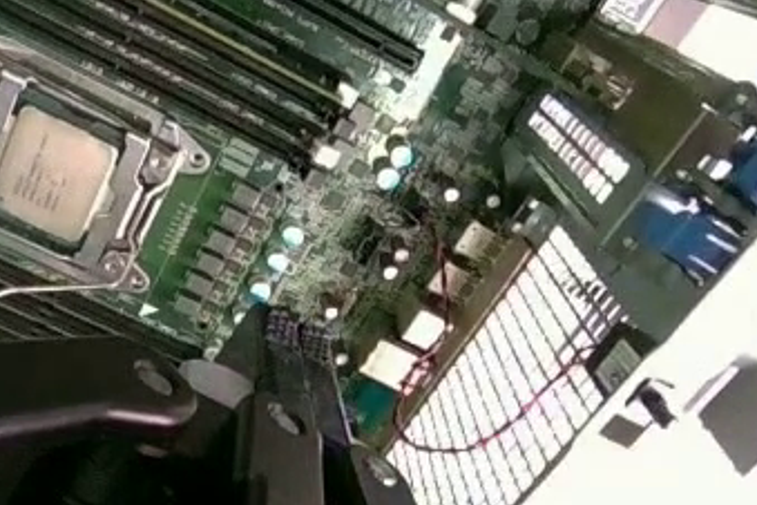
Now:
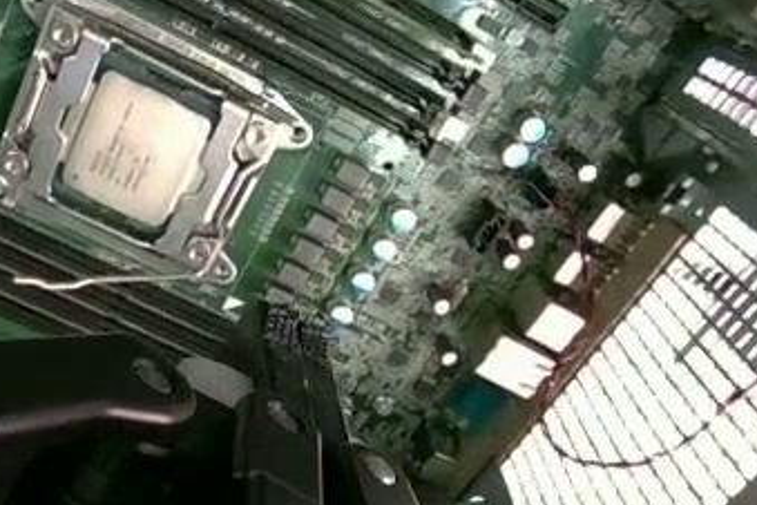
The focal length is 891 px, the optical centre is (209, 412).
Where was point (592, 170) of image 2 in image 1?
[455, 192]
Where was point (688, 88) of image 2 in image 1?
[531, 121]
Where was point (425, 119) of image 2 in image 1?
[305, 147]
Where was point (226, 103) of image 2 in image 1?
[130, 134]
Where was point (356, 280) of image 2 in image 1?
[254, 289]
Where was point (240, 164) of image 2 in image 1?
[145, 186]
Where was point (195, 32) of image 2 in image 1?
[101, 72]
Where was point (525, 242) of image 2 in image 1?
[401, 255]
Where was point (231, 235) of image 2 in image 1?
[141, 249]
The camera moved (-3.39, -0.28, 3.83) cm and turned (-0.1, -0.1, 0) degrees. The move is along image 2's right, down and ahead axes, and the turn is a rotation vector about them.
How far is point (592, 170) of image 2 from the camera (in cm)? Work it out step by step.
Match in image 1: (455, 192)
Lens distortion: small
Without the rotation = (455, 192) rotated by (0.1, 0.1, 0) degrees = (457, 190)
Shift in x = 457 - 592 = -135 px
Pixels from centre = 457 - 209 = 248 px
Depth = (focal length * move right - pixels from centre * move ahead) / shift = (891 * (-3.39) - 248 * 3.83) / (-135) = (-3020.49 - 949.84) / (-135) = -3970.33 / (-135) = 29.4 cm
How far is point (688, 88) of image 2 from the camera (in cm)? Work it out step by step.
Match in image 1: (531, 121)
Lens distortion: too large to triangulate
Depth by eye ~ 26.7 cm
